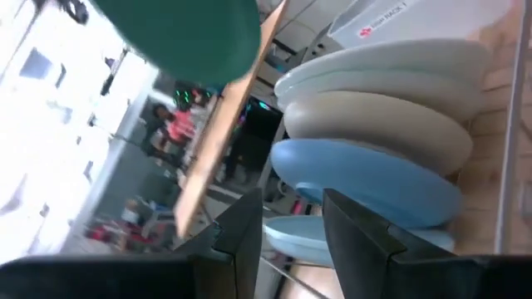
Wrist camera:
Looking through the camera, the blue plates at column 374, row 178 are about 8.4 inches away.
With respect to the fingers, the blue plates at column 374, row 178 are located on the right.
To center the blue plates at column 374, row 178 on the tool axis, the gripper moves 2.9 inches right and 1.4 inches down.
